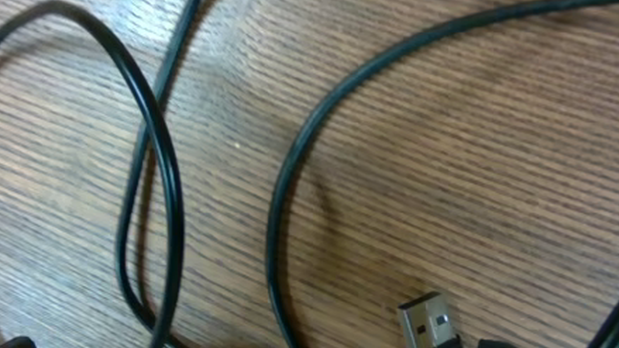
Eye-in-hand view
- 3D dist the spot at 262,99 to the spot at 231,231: 39mm
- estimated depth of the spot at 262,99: 129mm
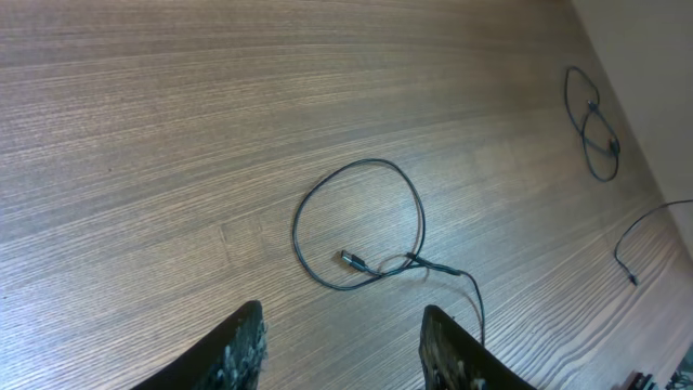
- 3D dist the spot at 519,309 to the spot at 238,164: 427mm
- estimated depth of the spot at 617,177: 736mm
